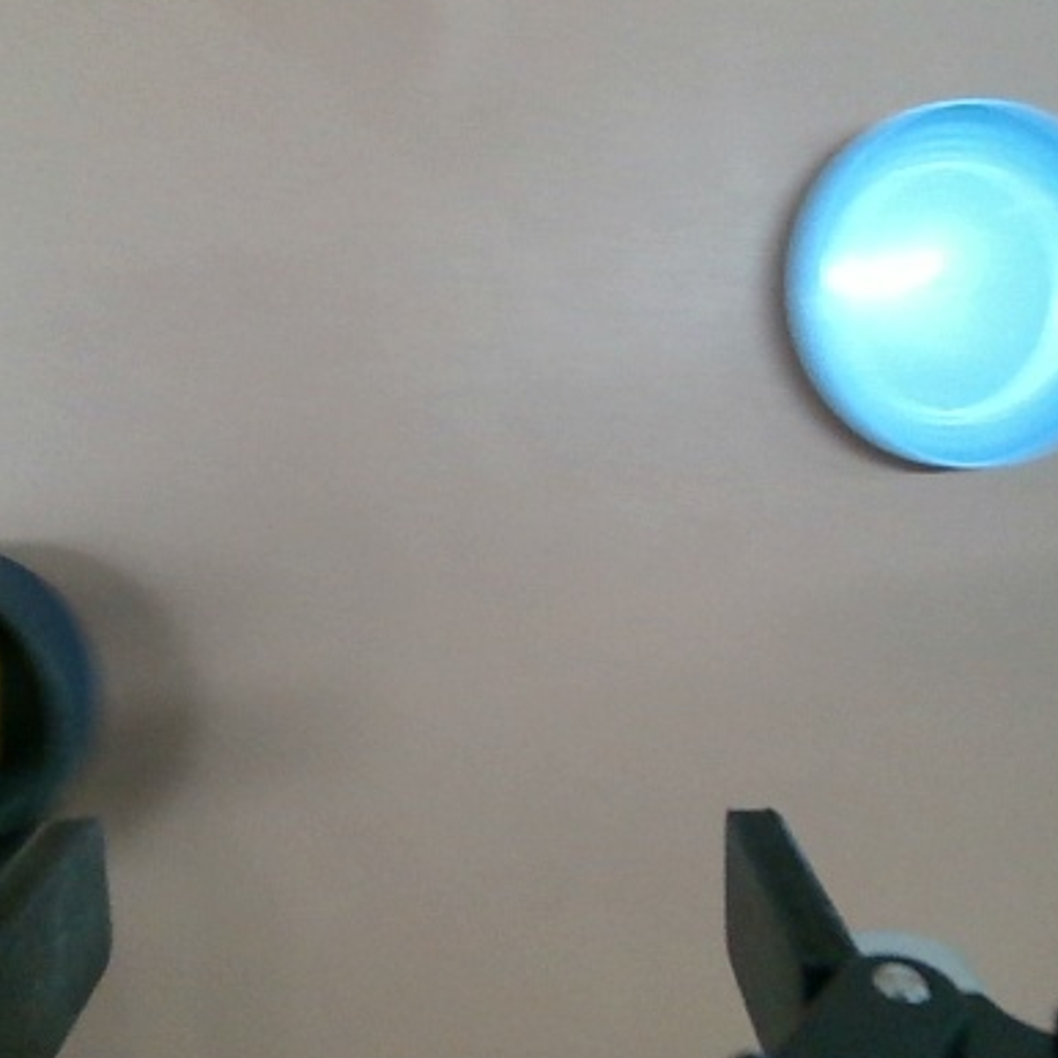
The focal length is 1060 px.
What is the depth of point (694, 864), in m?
0.58
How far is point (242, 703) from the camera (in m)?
0.56
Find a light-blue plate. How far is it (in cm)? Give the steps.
Location: (971, 269)
Endpoints: (971, 102), (971, 467)
Size in pixels = 467 - 102 = 365 px
Actual size ~ 19.7 cm
Depth = focal length * actual size / size in pixels = 1060 * 19.7 / 365 = 57.2 cm
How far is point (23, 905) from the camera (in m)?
0.12
